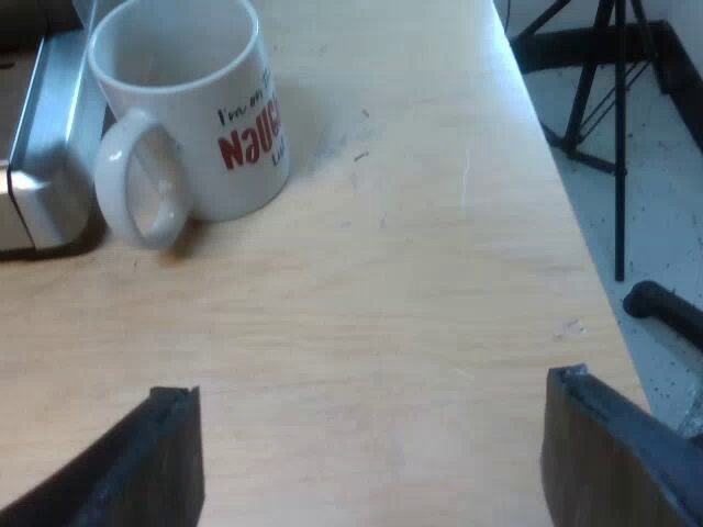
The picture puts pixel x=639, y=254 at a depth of 124.1 centimetres.
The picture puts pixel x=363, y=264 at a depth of 35.5 centimetres.
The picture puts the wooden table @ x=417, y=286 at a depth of 34.4 centimetres.
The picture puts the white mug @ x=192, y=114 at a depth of 30.9 centimetres.
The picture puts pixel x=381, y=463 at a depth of 29.2 centimetres.
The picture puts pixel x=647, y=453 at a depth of 8.3 centimetres.
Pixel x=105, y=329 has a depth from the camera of 34.2 centimetres.
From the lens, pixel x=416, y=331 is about 32.9 centimetres away.
